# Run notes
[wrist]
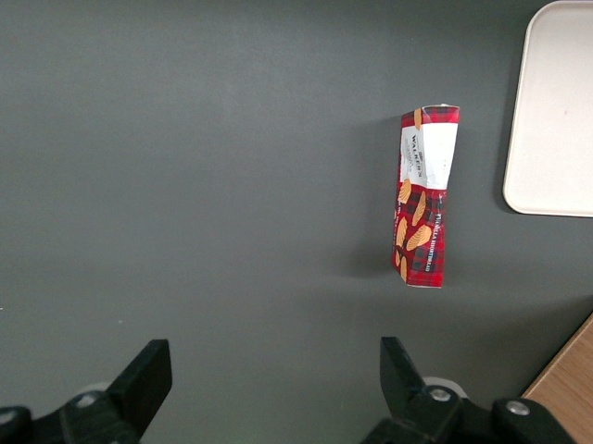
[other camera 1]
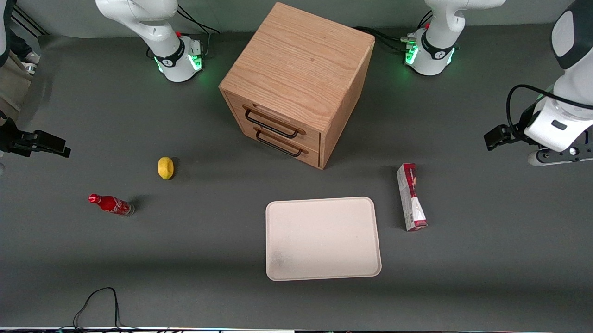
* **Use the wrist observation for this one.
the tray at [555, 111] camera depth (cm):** 47.3
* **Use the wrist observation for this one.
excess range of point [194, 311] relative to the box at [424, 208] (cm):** 14.7
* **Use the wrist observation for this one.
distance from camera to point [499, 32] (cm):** 46.1
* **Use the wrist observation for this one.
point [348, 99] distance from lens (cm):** 49.3
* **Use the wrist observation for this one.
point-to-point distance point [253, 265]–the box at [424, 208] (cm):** 26.2
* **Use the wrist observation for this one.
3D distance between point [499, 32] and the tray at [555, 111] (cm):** 12.8
